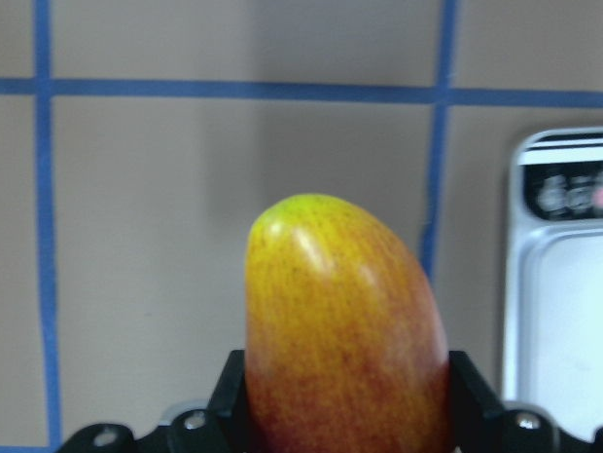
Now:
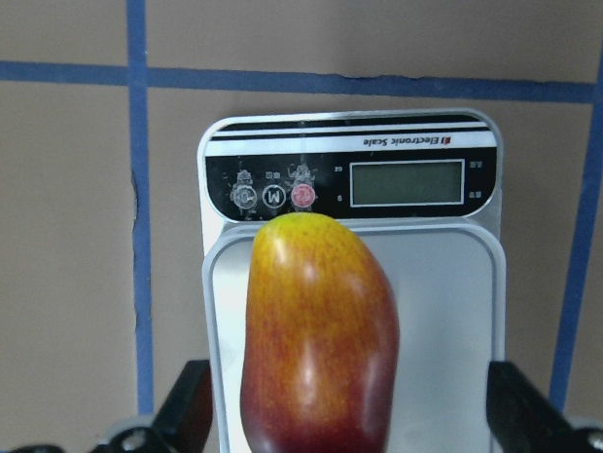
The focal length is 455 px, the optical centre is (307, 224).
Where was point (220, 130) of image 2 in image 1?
[536, 141]
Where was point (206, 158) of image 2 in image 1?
[522, 166]
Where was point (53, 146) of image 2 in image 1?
[358, 160]
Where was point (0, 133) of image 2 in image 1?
[309, 149]
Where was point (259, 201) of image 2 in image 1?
[566, 201]
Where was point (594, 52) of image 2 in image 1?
out of view
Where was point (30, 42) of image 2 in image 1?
[347, 67]
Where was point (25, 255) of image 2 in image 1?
hidden
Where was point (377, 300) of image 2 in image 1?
moved
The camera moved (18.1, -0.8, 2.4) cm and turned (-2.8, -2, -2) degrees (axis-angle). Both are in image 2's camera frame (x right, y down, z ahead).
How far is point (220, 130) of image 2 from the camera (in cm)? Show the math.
Match in image 1: (536, 141)
Lens distortion: small
With the camera's turn undone = (536, 141) rotated by (2.8, 2, 2) degrees = (562, 125)
Disparity in x = 562 - 220 = 342 px
Pixels from centre = 562 - 307 = 255 px
Depth = (focal length * move right - pixels from centre * move ahead) / disparity = (455 * 18.1 - 255 * 2.4) / 342 = (8235.5 - 612) / 342 = 7623.5 / 342 = 22.3 cm
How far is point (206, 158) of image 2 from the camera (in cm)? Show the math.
Match in image 1: (522, 166)
Lens distortion: small
With the camera's turn undone = (522, 166) rotated by (2.8, 2, 2) degrees = (546, 150)
Disparity in x = 546 - 206 = 340 px
Pixels from centre = 546 - 307 = 239 px
Depth = (focal length * move right - pixels from centre * move ahead) / disparity = (455 * 18.1 - 239 * 2.4) / 340 = (8235.5 - 573.6) / 340 = 7661.9 / 340 = 22.5 cm
